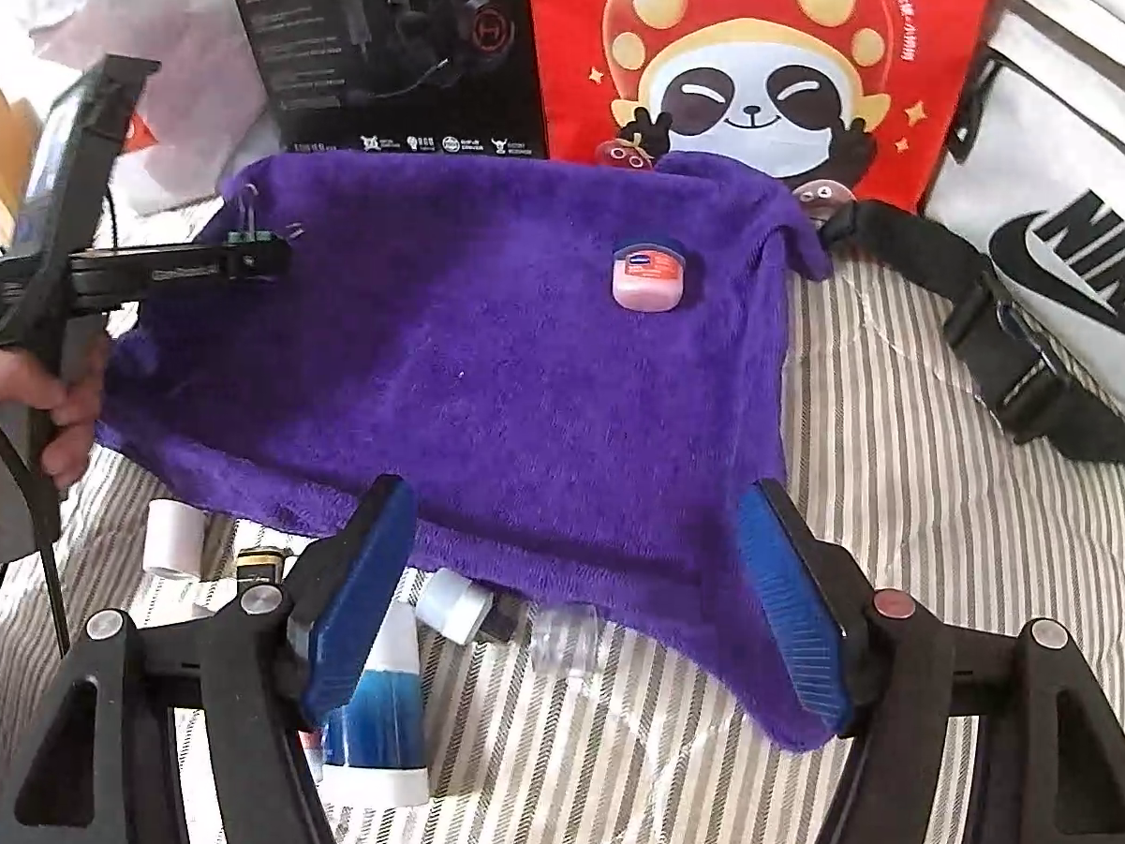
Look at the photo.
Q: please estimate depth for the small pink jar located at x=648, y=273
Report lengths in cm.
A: I'd estimate 26.5 cm.
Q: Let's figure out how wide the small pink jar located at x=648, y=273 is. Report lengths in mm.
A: Best guess: 35 mm.
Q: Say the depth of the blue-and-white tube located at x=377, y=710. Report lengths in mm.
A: It's roughly 147 mm from the lens.
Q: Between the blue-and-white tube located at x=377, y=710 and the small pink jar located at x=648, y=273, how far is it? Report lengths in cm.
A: Just about 21.2 cm.
